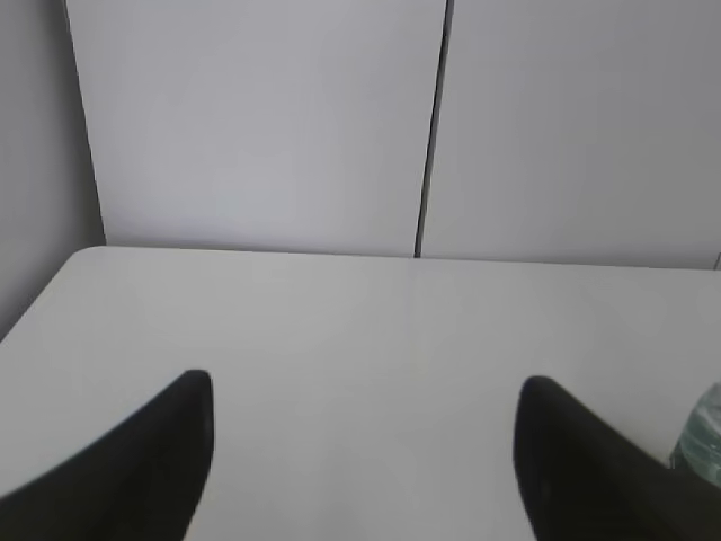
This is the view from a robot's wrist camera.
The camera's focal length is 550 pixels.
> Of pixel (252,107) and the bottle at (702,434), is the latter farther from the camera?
nope
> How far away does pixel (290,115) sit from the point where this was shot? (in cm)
I'd estimate 59.1 cm.
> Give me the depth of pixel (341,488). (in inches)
15.2 in or so.
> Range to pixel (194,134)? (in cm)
Pixel (194,134) sits about 60.4 cm away.
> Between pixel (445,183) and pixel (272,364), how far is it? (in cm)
They're about 28.8 cm apart.
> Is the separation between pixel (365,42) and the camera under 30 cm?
nope
